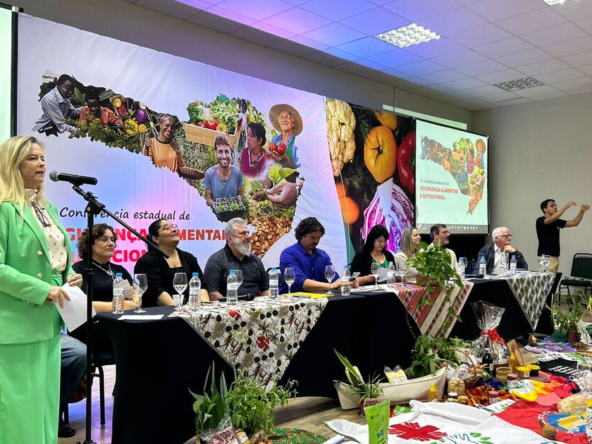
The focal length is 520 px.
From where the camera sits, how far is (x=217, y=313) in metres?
2.62

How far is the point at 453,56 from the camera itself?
22.8ft

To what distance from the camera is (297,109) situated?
6.52 metres

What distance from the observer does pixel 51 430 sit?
7.35 ft

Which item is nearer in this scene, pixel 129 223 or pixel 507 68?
pixel 129 223

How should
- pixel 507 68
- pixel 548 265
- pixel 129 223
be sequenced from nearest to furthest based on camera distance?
pixel 129 223 < pixel 548 265 < pixel 507 68

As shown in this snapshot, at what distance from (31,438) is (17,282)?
0.66 meters

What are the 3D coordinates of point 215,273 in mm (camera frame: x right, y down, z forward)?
(-569, 366, 3635)

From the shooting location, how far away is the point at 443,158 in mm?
8692

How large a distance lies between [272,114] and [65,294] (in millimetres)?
4422

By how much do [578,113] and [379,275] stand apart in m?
6.59

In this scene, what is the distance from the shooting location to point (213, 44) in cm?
613

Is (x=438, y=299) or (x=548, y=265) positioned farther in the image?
(x=548, y=265)

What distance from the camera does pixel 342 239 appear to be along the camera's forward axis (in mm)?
6965

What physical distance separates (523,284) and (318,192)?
109 inches

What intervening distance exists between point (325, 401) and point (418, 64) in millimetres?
5298

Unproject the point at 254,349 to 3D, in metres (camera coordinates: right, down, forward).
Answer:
(-0.23, 0.69, 2.79)

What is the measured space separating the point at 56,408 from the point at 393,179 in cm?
628

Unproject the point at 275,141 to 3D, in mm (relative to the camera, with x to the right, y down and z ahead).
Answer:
(-250, -967, 6239)

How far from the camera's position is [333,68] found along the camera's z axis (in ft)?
24.7

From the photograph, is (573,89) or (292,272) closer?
(292,272)

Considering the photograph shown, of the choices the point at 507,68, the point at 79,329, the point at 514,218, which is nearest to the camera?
the point at 79,329

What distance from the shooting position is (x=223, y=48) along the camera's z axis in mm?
6229
